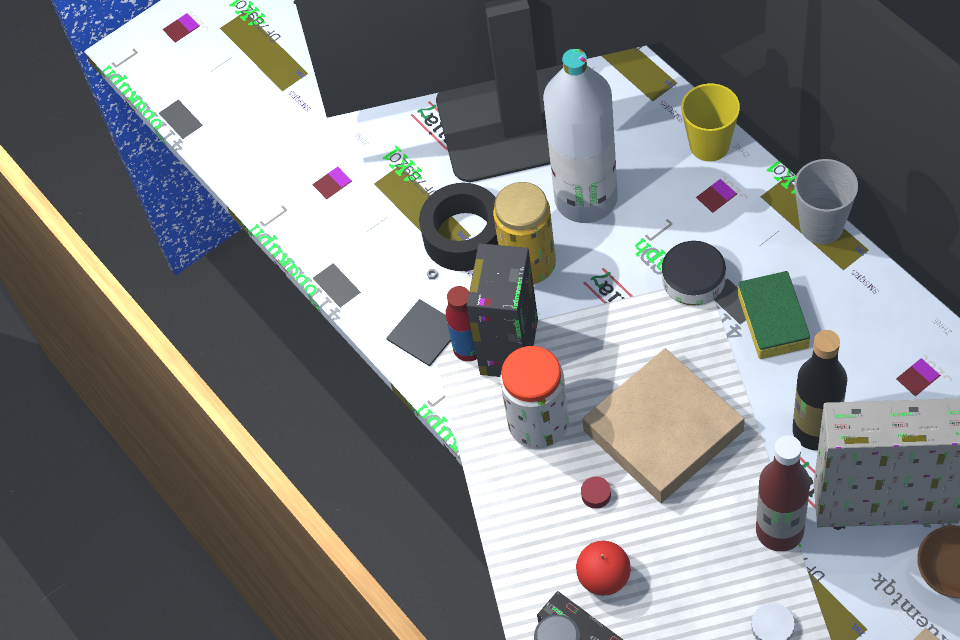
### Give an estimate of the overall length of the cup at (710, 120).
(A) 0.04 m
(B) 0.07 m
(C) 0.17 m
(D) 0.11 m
(D) 0.11 m

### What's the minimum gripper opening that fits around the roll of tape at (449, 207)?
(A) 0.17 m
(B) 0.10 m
(B) 0.10 m

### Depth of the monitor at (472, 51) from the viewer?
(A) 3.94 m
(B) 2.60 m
(B) 2.60 m

